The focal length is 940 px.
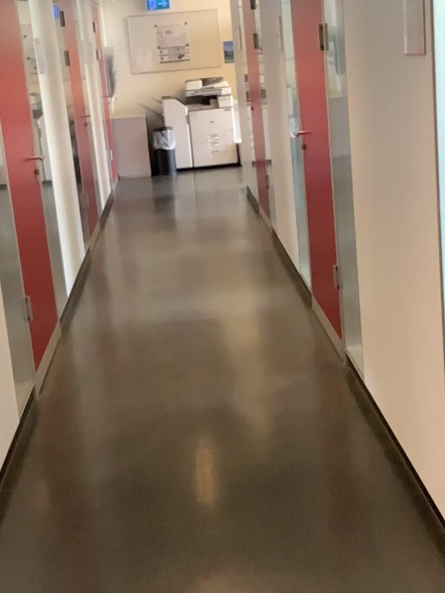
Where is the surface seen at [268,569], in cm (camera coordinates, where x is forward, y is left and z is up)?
(290, -14, -83)

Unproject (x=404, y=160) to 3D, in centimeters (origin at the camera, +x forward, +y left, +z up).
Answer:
(305, -59, 44)

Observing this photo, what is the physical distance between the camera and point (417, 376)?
3145 millimetres

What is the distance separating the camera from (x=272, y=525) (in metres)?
3.15

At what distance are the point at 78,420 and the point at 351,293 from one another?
1.33 meters

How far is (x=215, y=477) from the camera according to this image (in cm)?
353

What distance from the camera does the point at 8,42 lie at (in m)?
4.88

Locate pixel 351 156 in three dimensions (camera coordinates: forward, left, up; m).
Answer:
(3.65, -0.50, 0.55)

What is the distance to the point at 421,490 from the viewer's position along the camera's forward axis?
3.23 metres

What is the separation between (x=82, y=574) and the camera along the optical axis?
2.97m

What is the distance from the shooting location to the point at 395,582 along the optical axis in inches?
109

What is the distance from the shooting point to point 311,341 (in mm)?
4994

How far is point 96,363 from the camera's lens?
4.94 meters
